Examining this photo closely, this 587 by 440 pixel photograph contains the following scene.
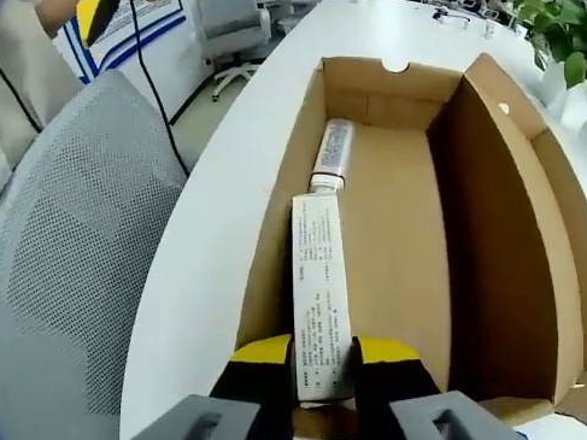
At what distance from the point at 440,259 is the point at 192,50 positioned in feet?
7.44

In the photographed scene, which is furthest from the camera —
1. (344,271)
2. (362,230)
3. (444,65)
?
(444,65)

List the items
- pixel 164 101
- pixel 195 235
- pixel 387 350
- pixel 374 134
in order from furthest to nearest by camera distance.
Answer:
pixel 164 101 → pixel 374 134 → pixel 195 235 → pixel 387 350

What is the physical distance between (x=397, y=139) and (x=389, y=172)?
0.185 ft

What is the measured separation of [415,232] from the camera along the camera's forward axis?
198 mm

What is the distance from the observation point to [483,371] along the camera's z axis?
10.8 cm

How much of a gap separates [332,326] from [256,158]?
208 mm

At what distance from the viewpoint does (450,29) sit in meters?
0.56

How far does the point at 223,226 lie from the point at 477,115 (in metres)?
0.26

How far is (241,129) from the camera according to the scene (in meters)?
0.31

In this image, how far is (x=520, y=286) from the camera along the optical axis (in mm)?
101

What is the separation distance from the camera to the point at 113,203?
0.722 feet

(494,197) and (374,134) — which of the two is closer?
(494,197)

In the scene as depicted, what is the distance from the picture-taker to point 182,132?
1682 millimetres

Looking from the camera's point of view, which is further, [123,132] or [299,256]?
[123,132]

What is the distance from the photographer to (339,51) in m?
0.43

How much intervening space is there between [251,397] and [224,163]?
25.3 centimetres

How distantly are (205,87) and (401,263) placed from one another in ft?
7.86

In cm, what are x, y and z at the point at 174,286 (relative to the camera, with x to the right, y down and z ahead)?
(-10.8, 5.8, 20.5)

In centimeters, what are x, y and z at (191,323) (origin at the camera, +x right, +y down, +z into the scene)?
(-8.6, 8.4, 18.5)

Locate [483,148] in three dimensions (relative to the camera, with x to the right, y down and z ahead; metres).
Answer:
(0.154, -0.061, 0.159)

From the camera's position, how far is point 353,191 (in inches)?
9.01

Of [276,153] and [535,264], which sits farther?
[276,153]
